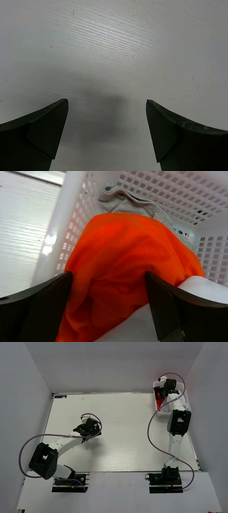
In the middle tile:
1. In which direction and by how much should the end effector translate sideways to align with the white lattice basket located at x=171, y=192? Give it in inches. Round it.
3 inches to the right
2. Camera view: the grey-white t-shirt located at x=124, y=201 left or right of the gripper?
Right
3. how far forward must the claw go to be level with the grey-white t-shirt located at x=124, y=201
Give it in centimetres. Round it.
Roughly 12 centimetres
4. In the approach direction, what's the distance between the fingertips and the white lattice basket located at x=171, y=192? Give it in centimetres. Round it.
Roughly 12 centimetres
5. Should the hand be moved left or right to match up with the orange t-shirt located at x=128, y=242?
Right
